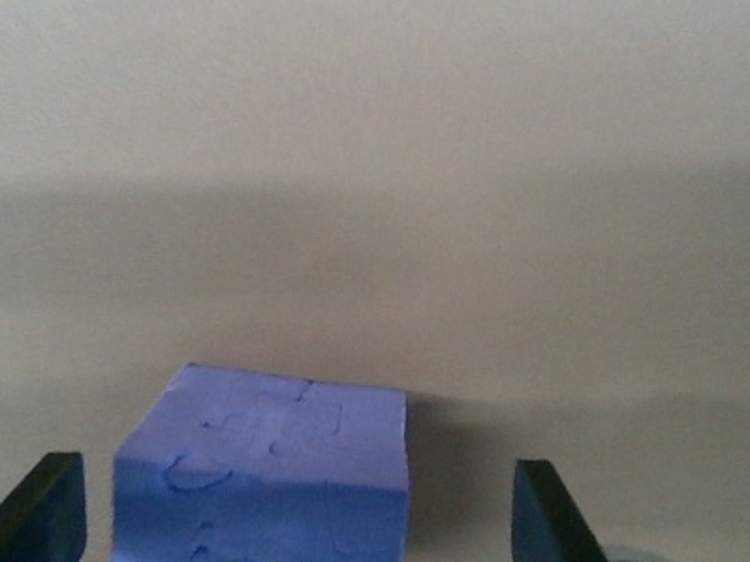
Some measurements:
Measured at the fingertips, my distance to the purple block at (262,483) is 1.1 in.
